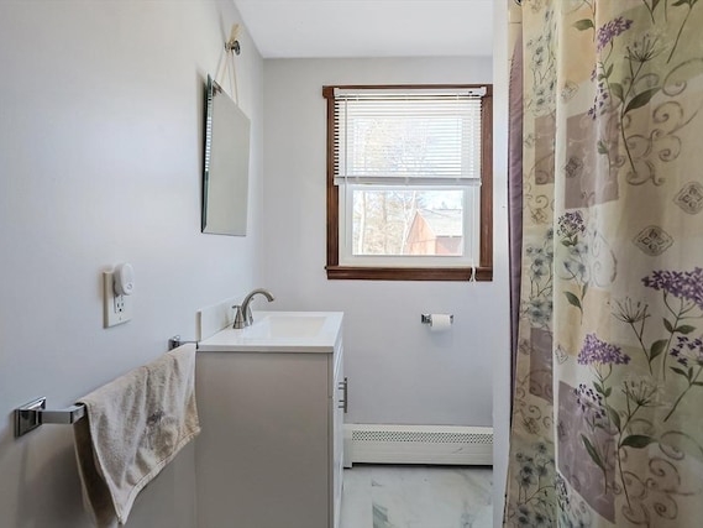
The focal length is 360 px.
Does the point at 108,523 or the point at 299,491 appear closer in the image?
the point at 108,523

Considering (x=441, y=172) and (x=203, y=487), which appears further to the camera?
(x=441, y=172)

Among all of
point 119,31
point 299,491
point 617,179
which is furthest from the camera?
point 299,491

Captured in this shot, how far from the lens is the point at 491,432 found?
2.06 metres

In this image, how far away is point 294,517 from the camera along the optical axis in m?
1.23

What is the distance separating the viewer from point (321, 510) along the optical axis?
123cm

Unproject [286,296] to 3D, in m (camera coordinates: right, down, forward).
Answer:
(-0.39, 0.19, 2.17)

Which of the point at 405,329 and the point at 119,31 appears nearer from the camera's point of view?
the point at 119,31

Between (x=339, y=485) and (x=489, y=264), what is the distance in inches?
54.8

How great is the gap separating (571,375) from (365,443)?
170 cm

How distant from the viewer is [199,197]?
4.27 ft

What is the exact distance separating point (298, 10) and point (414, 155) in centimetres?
93

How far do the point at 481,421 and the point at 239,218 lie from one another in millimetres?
1766

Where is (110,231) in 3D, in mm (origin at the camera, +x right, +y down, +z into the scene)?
(-550, -73, 830)

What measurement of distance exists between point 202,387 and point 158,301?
0.35 m

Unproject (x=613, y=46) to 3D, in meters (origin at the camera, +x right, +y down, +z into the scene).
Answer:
(0.39, -0.32, 0.53)

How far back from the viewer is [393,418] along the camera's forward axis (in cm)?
214

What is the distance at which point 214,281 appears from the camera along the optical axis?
144 cm

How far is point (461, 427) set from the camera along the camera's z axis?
2.12 metres

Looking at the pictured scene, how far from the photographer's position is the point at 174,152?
1.12 meters

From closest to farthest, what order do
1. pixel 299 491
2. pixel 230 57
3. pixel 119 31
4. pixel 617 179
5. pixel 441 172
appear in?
1. pixel 617 179
2. pixel 119 31
3. pixel 299 491
4. pixel 230 57
5. pixel 441 172

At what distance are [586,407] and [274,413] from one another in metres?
0.92

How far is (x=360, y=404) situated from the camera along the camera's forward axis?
7.08 ft
